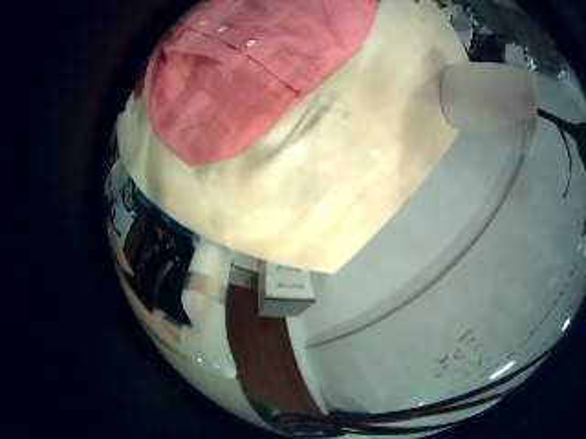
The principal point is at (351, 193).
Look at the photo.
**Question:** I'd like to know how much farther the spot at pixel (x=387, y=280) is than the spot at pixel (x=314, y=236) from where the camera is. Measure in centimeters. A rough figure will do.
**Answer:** It's 41 cm farther away.

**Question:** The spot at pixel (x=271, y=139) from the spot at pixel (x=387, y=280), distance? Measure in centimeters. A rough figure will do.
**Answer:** Looks like 85 cm.

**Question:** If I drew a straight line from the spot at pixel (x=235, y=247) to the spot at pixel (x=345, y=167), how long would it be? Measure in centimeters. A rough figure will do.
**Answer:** About 29 cm.

